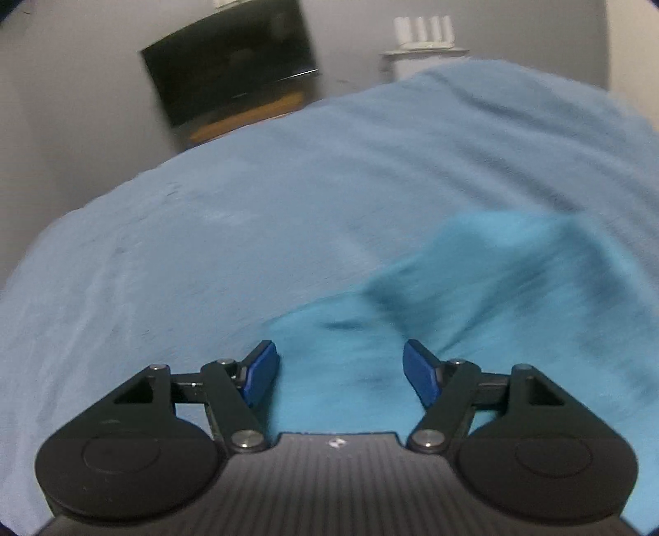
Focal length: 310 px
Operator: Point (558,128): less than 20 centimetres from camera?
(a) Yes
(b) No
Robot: b
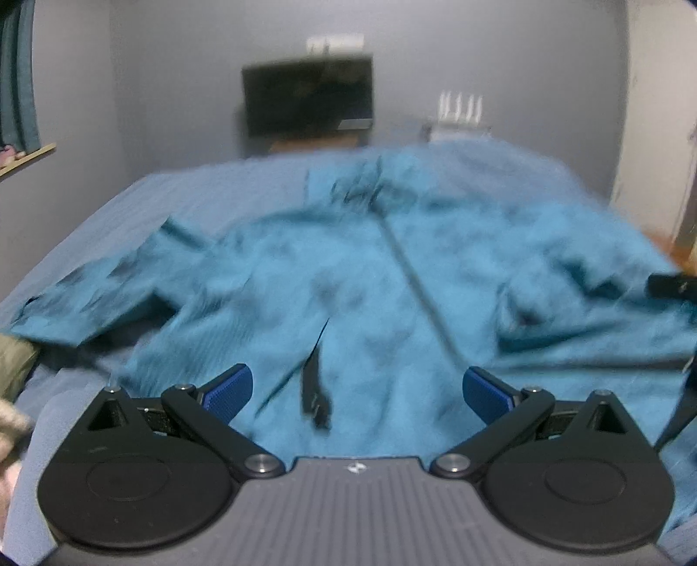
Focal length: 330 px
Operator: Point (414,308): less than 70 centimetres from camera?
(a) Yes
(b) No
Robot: a
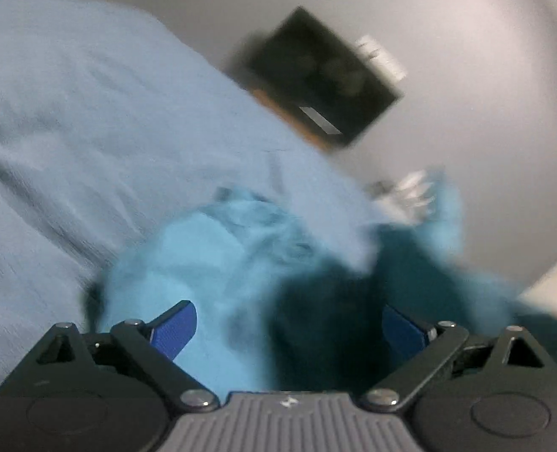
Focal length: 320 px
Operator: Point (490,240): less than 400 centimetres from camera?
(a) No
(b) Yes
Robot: b
